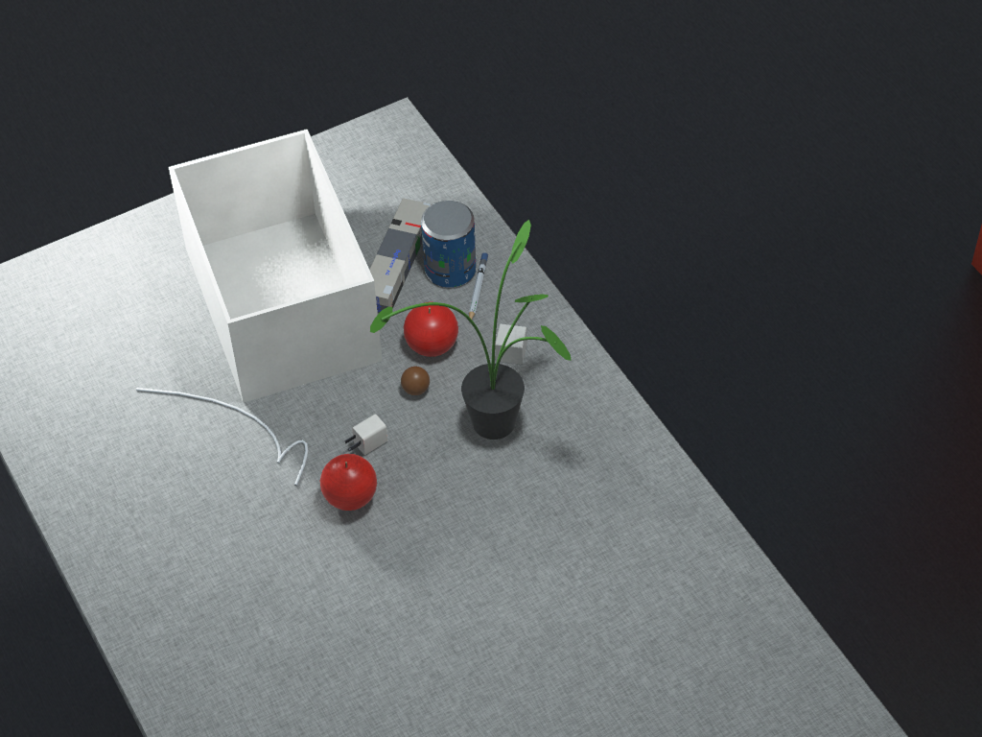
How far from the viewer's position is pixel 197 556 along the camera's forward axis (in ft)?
8.412

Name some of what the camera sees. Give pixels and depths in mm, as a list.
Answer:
- pencil [478, 285]: 2825 mm
- box [397, 252]: 2827 mm

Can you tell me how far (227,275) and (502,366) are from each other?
46.1cm

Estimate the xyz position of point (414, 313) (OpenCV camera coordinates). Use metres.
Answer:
(-0.104, -0.075, 2.723)

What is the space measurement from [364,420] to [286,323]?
6.51 inches

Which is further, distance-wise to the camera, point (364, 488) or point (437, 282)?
point (437, 282)

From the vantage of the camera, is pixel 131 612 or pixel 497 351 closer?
pixel 131 612

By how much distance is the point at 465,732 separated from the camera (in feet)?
7.875

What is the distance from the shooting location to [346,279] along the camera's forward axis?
2.817 m

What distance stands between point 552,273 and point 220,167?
3.709 feet

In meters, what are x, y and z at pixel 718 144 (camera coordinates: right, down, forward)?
(0.457, -0.449, 3.998)

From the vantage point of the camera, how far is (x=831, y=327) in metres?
3.700

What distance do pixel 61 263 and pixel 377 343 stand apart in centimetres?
50.4

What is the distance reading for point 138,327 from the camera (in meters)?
2.801

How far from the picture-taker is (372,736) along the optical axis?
2400 mm

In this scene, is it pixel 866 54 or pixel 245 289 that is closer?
pixel 245 289

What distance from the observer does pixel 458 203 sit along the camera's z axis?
2.785m

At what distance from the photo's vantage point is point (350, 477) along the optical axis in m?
2.555
